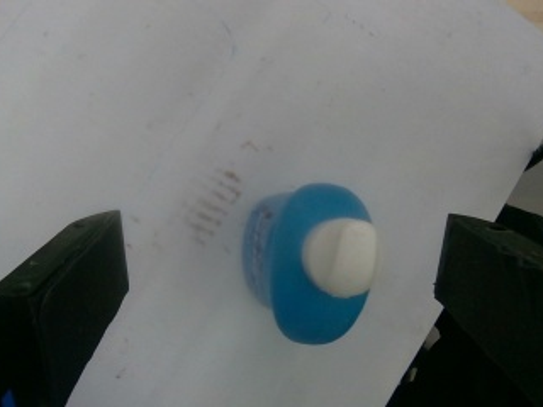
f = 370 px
Q: Quick one: depth of the bottle at pixel x=291, y=287?
A: about 17.2cm
Q: Tell me how far it is between the bottle at pixel x=291, y=287 and the spot at pixel x=155, y=182.
A: about 20.0cm
Q: For this image, determine the depth of the spot at pixel x=498, y=211.
A: about 37.9cm
Q: Depth of the spot at pixel x=416, y=19 from the viewer?
A: about 37.7cm
Q: Is the camera closer to the spot at pixel x=477, y=299 than to the spot at pixel x=323, y=251?
A: yes
Q: Is the spot at pixel x=392, y=151 located more distant from the camera compared to the spot at pixel x=36, y=182?
A: yes
Q: the depth at the spot at pixel x=155, y=182?
A: about 32.5cm
Q: How far apart, point to point, are the spot at pixel x=392, y=151 and the spot at pixel x=498, y=211?
A: about 12.1cm
